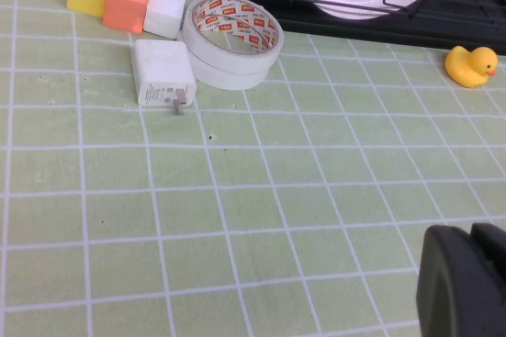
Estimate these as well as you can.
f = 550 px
**If the wrist rolled 180 degrees so the camera is upside down, would the white charger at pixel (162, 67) show up to the left or right of the yellow duck?**
right

**Which half of the photo, right or left, would you crop off to keep the yellow duck?**
left

